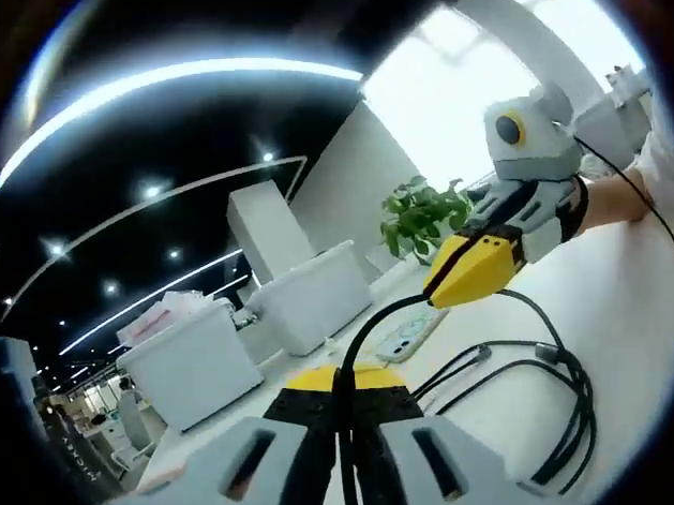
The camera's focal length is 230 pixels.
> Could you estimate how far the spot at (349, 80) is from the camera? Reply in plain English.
Close to 2.27 m.
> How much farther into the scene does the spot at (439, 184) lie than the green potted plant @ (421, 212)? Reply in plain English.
That's about 1.53 m.
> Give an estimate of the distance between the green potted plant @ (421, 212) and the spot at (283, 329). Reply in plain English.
roughly 0.61 m
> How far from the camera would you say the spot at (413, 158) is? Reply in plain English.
I'd estimate 2.42 m.
